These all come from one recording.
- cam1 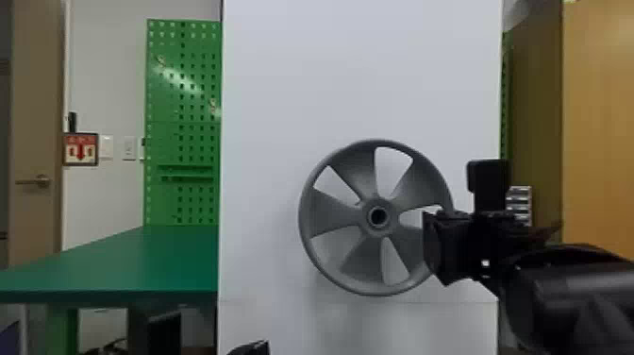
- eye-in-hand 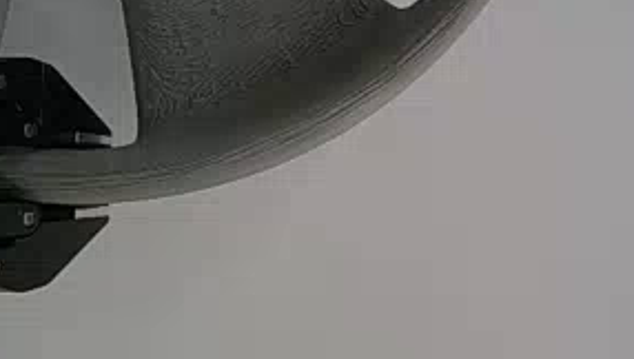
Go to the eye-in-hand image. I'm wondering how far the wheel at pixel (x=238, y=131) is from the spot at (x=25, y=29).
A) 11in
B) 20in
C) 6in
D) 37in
C)
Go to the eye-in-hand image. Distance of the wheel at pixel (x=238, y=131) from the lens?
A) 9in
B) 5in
B)
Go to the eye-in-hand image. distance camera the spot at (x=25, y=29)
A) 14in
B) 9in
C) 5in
B)
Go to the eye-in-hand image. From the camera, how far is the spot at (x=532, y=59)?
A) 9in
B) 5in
A)
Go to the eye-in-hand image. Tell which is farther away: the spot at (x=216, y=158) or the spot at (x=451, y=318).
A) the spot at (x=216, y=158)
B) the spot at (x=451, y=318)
B)
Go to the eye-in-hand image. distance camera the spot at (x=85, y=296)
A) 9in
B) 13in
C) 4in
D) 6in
A)
